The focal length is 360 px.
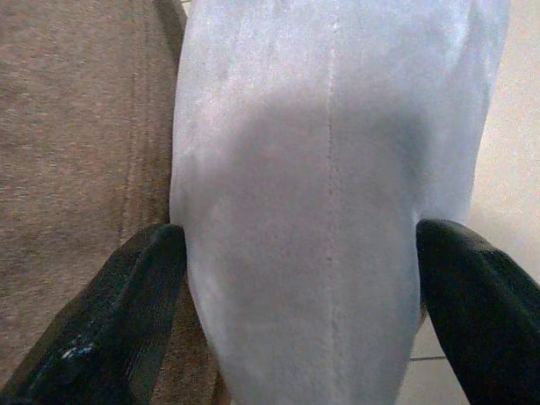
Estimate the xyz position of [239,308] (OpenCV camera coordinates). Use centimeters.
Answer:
(-0.7, 2.4, 8.1)

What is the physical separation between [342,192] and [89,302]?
5.4 cm

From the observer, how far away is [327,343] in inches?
2.79

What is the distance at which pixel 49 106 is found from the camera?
0.116m

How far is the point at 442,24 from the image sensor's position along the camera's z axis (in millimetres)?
92

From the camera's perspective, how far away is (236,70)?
9.6cm

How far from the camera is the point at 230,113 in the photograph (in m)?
0.093

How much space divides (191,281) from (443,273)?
0.063 meters

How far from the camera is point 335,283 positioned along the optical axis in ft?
0.239

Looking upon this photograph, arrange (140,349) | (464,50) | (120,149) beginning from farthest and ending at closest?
(120,149), (464,50), (140,349)

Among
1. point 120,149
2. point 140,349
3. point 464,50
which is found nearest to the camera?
point 140,349

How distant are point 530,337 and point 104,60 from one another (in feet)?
0.484

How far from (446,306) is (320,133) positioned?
0.047 meters

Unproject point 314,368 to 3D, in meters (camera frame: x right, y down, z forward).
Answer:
(0.009, 0.033, 0.070)

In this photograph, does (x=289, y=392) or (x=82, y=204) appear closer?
(x=289, y=392)

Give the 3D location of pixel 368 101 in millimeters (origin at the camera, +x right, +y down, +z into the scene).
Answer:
(22, -23, 81)

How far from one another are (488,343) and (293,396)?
0.039 m

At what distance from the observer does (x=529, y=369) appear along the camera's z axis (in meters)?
0.060

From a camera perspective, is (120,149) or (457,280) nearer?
(457,280)

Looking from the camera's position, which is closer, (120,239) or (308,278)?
(308,278)

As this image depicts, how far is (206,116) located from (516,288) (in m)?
0.082

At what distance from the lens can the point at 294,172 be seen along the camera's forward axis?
0.079 metres

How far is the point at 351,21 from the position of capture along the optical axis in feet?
0.272
